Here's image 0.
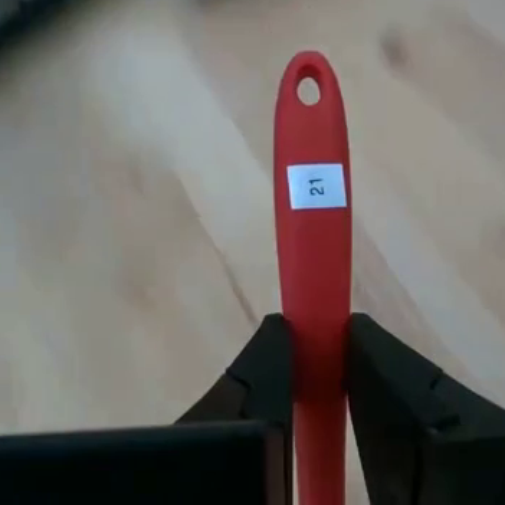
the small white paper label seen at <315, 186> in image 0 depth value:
0.104 m
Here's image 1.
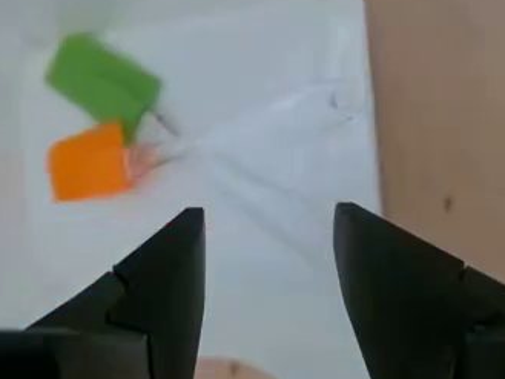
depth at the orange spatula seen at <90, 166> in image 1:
0.251 m
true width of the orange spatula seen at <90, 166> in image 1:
0.033 m
